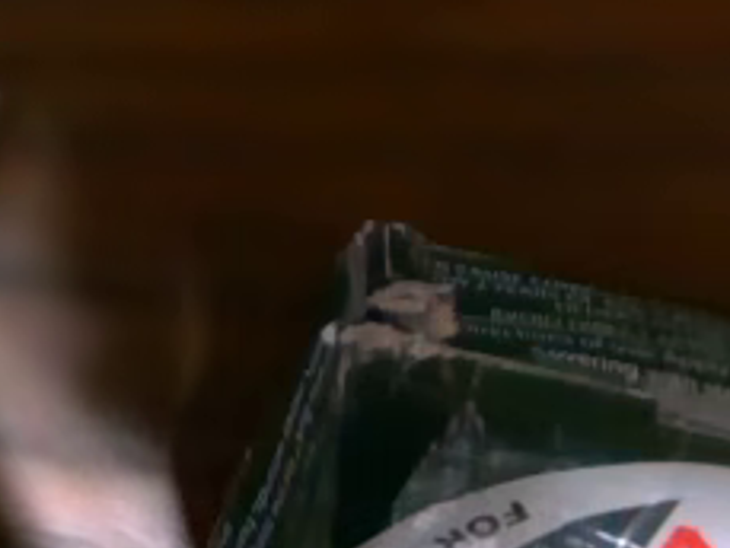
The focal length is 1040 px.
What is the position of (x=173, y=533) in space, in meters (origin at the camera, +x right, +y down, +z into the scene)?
(-0.020, 0.027, 0.104)

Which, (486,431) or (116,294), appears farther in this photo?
(116,294)

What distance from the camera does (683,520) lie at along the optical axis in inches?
3.00

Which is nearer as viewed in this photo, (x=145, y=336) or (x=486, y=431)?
(x=486, y=431)

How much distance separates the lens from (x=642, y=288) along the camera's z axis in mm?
100

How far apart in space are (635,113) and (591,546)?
1.53 inches

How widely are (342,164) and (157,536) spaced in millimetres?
43

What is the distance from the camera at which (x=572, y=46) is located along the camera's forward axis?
0.094 meters

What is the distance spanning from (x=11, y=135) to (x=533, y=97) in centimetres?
4.6

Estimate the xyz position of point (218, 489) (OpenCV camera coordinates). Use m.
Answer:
(-0.015, 0.022, 0.103)

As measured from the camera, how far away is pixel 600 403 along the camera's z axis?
75mm

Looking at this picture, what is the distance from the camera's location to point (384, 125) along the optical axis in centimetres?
9.4

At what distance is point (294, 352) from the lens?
0.326 feet

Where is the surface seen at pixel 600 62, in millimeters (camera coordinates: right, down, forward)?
(19, -18, 94)

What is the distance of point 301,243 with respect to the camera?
0.097 metres

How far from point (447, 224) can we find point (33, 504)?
0.050 m

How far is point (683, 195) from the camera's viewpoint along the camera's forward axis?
3.85 inches

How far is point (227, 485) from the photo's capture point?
0.337 feet

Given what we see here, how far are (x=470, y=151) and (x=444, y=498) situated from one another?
33 millimetres

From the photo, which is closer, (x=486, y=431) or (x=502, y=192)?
(x=486, y=431)
